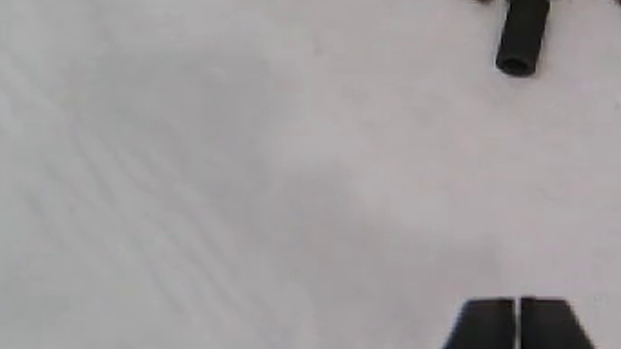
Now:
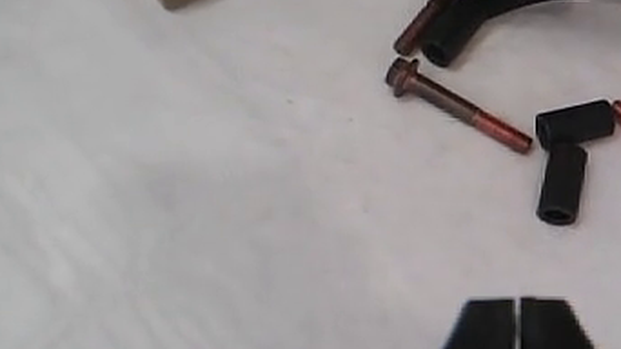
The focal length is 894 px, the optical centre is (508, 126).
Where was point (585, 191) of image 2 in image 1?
[546, 43]
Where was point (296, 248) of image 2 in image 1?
[245, 87]
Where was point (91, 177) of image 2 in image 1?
[25, 5]
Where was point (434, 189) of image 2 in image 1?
[390, 34]
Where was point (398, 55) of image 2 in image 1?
out of view
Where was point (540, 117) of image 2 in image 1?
out of view
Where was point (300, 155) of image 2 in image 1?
out of view
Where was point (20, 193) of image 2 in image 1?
out of view
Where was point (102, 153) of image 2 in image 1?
out of view
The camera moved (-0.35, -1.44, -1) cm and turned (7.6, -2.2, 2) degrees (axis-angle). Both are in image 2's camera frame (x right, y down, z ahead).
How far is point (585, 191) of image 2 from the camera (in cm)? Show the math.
Same point in image 1: (546, 43)
Lens distortion: small
Corrected for the turn = (546, 43) rotated by (-7.6, 2.2, -2) degrees = (579, 160)
Shift in y = 160 - 191 = -31 px
Pixels from centre = 160 - 126 = 34 px
Depth = (focal length * move down - pixels from centre * move ahead) / shift = (894 * (-1.44) - 34 * (-1)) / (-31) = (-1287.36 - (-34)) / (-31) = -1253.36 / (-31) = 40.4 cm
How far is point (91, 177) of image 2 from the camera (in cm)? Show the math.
Same point in image 1: (25, 5)
Lens distortion: too large to triangulate
Depth by eye: about 37.8 cm
